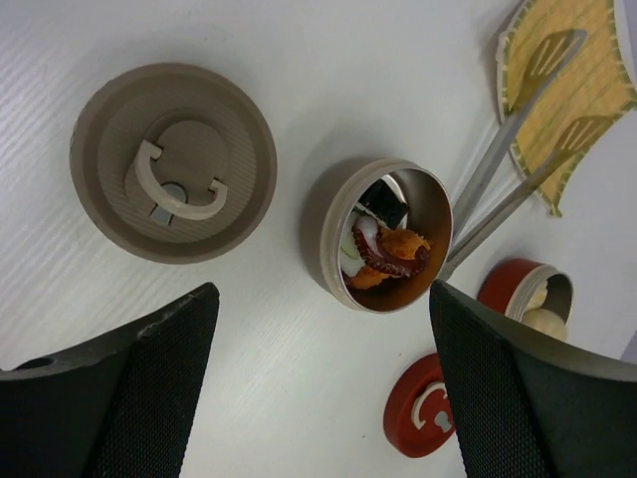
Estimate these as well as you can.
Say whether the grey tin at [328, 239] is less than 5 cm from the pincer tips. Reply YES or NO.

NO

